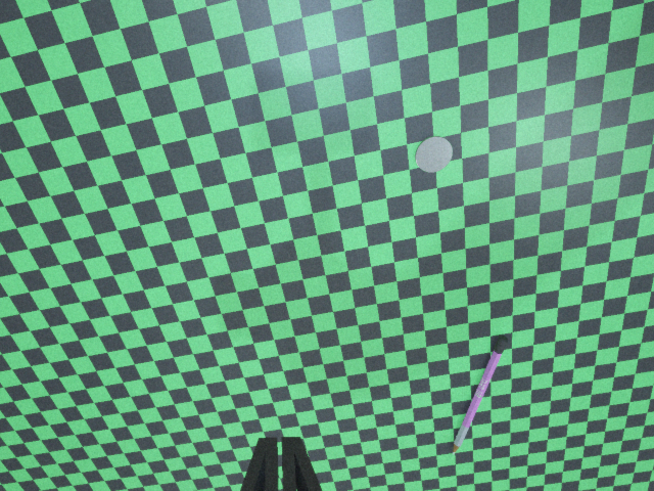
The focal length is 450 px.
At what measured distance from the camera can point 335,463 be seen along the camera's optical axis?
17.88 inches

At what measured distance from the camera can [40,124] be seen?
0.904 ft

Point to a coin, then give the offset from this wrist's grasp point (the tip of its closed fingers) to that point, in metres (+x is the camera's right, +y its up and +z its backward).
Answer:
[433,153], offset (0.082, 0.112, -0.199)

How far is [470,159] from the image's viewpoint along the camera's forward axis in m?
0.315

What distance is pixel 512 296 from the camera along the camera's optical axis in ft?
1.221

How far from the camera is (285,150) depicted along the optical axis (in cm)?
30.0

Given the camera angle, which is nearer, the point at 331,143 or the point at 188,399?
the point at 331,143

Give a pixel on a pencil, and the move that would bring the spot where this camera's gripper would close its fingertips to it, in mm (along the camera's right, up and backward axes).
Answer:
(480, 391), offset (146, -78, -301)

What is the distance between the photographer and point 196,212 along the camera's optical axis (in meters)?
0.314

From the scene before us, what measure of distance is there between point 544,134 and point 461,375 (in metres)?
0.214

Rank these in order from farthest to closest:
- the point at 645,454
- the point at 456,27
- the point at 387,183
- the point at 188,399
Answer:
the point at 645,454, the point at 188,399, the point at 387,183, the point at 456,27

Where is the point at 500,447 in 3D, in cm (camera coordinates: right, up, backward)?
(16.9, -19.9, -45.9)

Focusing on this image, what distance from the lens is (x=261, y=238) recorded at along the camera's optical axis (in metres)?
0.329

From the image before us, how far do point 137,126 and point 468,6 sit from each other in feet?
0.708

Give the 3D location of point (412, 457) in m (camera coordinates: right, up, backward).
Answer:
(0.084, -0.212, -0.457)

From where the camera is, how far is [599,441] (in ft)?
1.522

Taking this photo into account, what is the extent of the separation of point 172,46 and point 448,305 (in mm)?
277

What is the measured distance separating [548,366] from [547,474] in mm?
151
